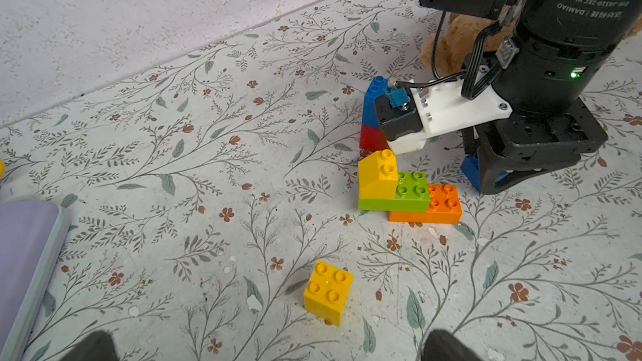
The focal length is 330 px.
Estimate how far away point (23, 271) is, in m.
0.31
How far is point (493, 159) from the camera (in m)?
0.27
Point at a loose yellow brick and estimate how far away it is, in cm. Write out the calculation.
Location: (328, 289)
Edges: (306, 285), (346, 300)
Size in the image = √((346 − 306)² + (300 − 285)²) = 43 px
True size ≈ 3.2 cm
Distance = focal length × true size ÷ size in the image = 330 × 3.2 ÷ 43 = 24.6 cm
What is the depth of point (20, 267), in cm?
31.0
